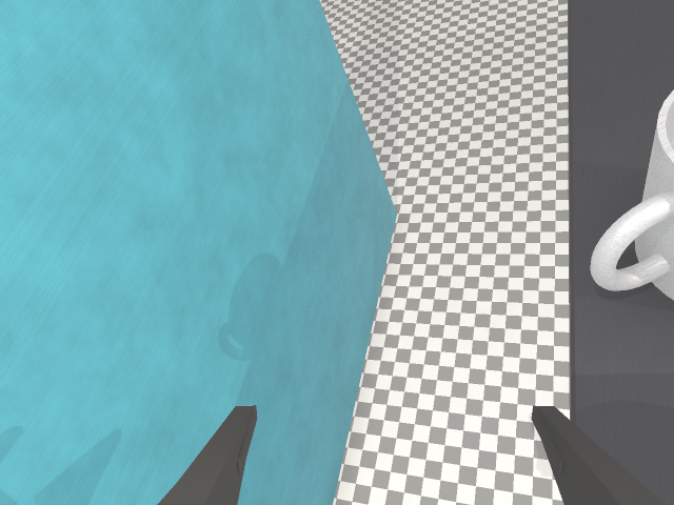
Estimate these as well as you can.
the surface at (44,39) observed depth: 0.384 meters
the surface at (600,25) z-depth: 0.376 meters
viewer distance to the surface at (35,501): 0.380 meters
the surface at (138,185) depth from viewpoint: 0.468 meters
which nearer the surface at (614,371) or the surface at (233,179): the surface at (614,371)
